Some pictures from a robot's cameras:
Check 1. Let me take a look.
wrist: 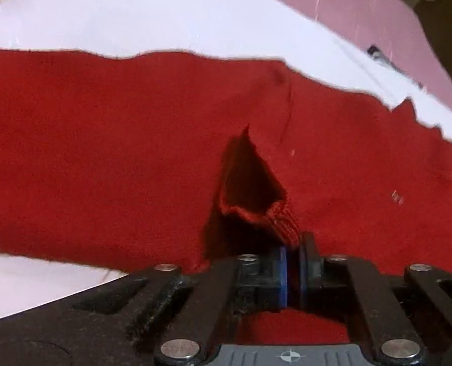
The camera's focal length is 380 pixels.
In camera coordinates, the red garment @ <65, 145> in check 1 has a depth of 16.8 cm.
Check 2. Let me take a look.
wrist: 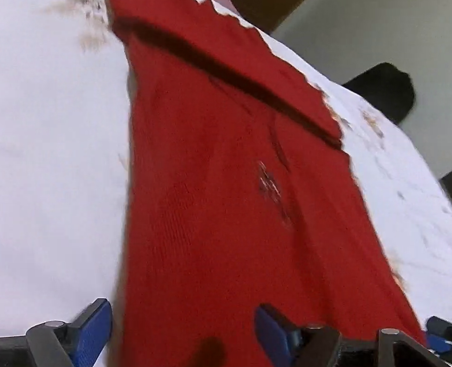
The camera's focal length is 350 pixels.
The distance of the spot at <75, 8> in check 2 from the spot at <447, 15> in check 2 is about 311.2 cm.
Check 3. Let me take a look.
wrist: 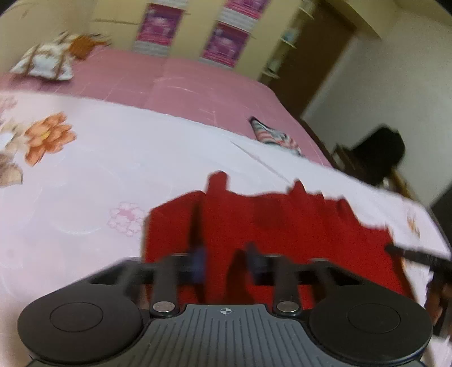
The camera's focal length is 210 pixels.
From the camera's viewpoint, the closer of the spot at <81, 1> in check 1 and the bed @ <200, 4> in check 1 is the spot at <81, 1> in check 1.
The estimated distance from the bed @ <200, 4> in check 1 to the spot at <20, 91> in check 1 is 19.0 cm.
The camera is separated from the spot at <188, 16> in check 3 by 154.9 cm.
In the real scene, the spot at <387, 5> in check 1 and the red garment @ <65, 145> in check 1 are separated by 182.2 cm, point to point.
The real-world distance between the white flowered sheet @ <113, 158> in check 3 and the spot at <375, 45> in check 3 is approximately 357.6 cm.
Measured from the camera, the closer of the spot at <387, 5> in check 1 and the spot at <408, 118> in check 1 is the spot at <408, 118> in check 1.
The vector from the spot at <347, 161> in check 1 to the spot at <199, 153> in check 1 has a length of 10.1 cm.
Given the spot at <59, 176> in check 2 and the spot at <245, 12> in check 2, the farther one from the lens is the spot at <245, 12> in check 2.
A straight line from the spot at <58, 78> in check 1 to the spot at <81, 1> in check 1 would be 9.5 cm long.
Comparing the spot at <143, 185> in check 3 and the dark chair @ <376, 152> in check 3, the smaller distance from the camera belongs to the spot at <143, 185> in check 3.
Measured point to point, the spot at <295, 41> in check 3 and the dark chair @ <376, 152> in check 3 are 185.5 cm apart.
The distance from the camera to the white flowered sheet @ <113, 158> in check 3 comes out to 19.0 cm.
